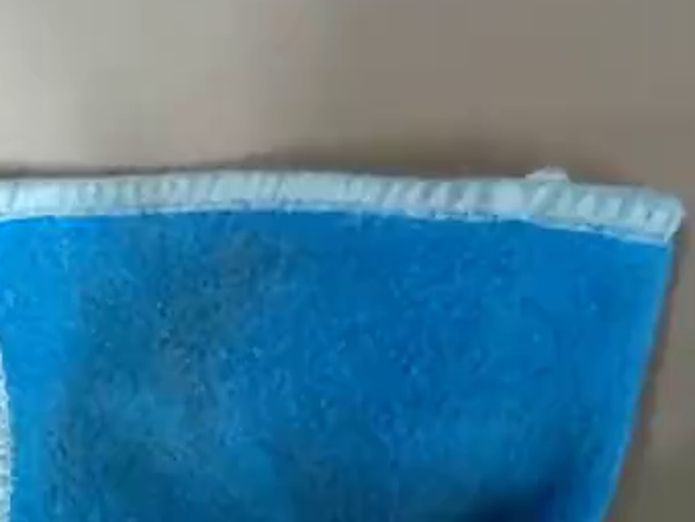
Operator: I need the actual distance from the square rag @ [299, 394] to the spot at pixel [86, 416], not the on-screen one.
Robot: 37 mm
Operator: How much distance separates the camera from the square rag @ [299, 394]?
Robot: 126 mm
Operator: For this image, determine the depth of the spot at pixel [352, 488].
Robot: 126 mm
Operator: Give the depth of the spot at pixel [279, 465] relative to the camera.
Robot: 128 mm
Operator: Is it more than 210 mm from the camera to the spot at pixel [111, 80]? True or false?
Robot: false
